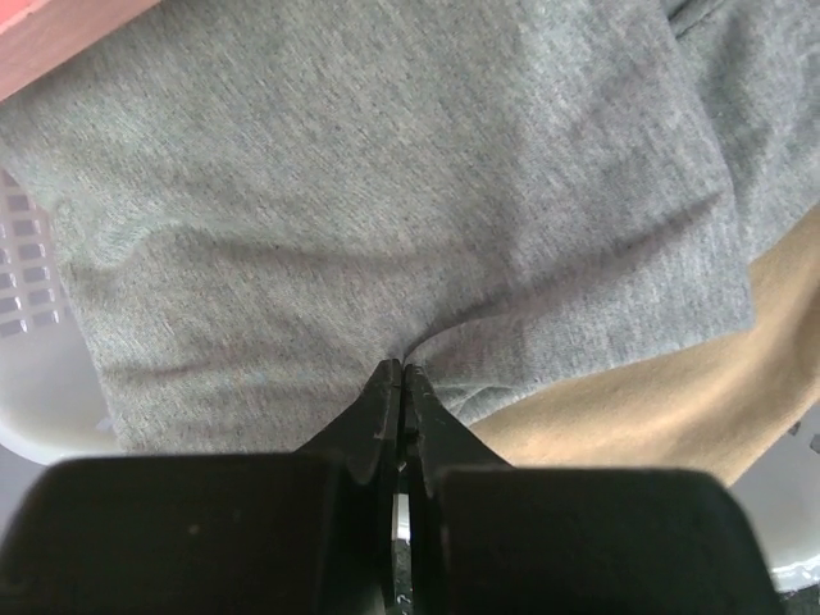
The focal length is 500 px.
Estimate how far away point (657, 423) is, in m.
0.15
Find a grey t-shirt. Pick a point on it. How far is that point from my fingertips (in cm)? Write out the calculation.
Where the fingertips would meet: pixel (405, 377), depth ≈ 14.9 cm
Grey t-shirt: pixel (514, 197), depth ≈ 13.3 cm
Forward = object depth - fingertip depth = 13.3 - 14.9 = -1.6 cm
Right of the fingertips ≈ 2.9 cm
Down from the fingertips ≈ -5.0 cm
Total distance = sqrt(forward^2 + right^2 + down^2) = sqrt((-1.6)^2 + 2.9^2 + (-5.0)^2) = 6.0 cm
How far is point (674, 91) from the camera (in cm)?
11.7
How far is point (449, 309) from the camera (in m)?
0.15
